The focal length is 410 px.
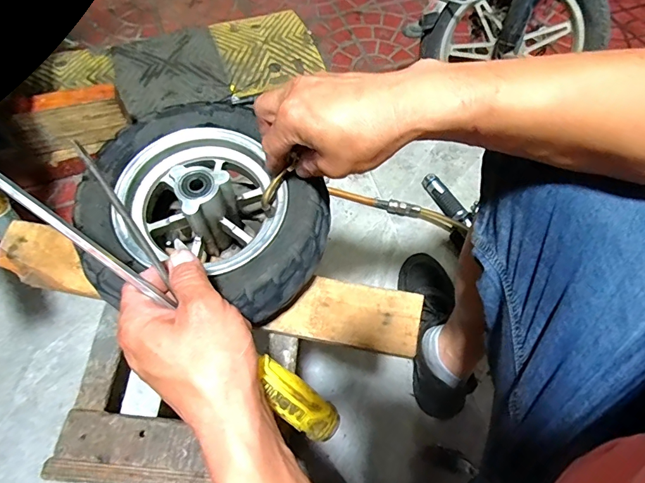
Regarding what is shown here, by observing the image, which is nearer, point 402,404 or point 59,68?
point 402,404

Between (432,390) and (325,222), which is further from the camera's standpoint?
(432,390)

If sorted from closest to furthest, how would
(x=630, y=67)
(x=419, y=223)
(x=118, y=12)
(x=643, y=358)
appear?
(x=630, y=67) → (x=643, y=358) → (x=419, y=223) → (x=118, y=12)

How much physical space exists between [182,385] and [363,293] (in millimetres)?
237

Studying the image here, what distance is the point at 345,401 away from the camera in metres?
0.716

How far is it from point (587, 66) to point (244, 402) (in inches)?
12.40

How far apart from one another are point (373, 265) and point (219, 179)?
0.492 metres

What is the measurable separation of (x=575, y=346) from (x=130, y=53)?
1156mm

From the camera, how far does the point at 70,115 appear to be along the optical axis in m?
0.788

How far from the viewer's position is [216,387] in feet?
0.803

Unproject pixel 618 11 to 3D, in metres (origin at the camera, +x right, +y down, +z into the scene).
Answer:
(0.868, -0.674, 1.198)

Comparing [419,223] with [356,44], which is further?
[356,44]

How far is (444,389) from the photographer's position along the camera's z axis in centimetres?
65.5

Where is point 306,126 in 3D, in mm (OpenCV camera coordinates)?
(-12, -88, 311)

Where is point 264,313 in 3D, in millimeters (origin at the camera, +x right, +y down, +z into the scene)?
(-54, 67, 375)

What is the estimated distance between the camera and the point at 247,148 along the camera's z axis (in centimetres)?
43.2

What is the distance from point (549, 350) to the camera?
1.207 feet

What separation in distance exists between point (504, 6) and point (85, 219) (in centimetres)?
86.8

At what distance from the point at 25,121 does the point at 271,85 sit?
52.4cm

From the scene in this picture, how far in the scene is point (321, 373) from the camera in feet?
2.374

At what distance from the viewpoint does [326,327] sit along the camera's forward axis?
42.9cm

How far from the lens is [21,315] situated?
74.5cm

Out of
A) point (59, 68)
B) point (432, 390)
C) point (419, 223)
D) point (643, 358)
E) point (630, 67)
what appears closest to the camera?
point (630, 67)
